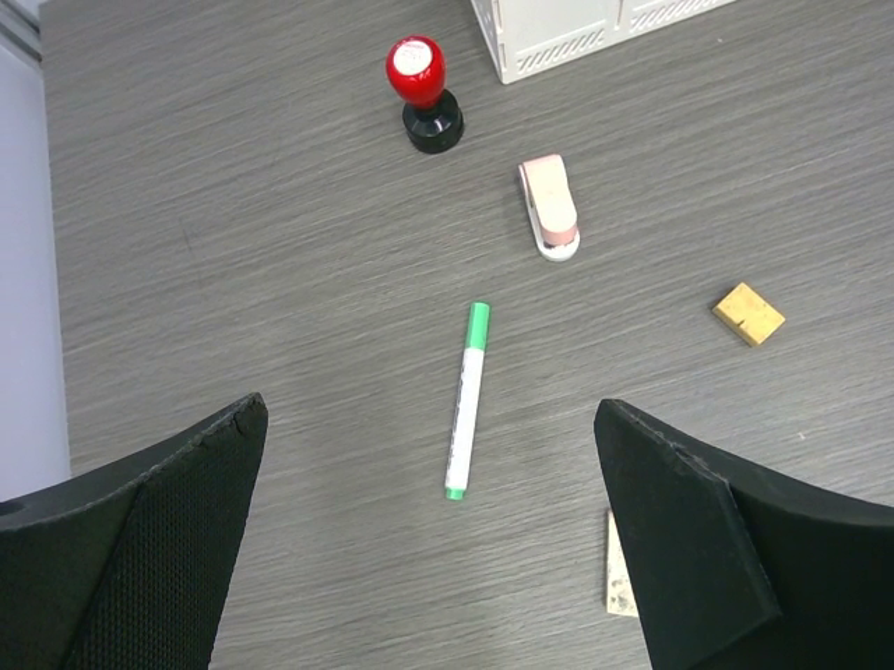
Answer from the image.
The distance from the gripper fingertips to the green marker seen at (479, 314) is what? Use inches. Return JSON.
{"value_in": 8.0}
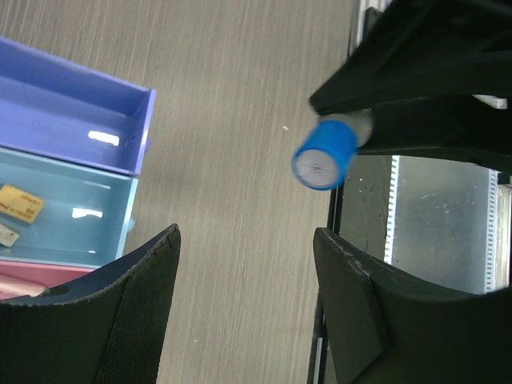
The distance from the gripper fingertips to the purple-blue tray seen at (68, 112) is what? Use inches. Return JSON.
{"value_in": 9.5}
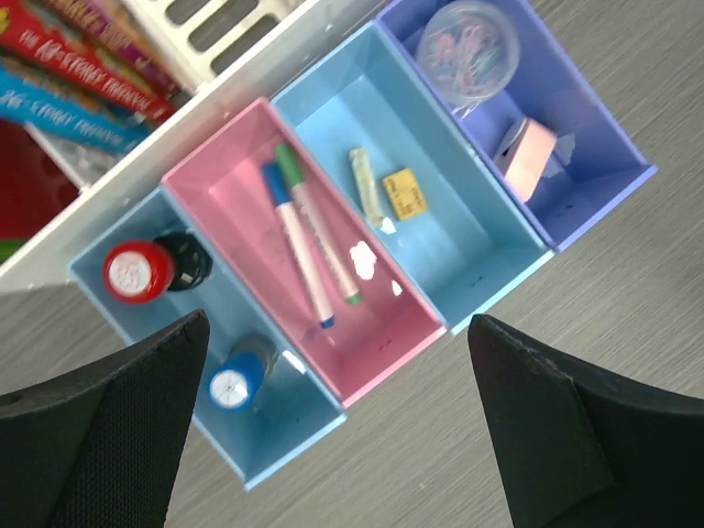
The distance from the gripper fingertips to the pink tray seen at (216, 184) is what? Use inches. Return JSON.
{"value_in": 7.8}
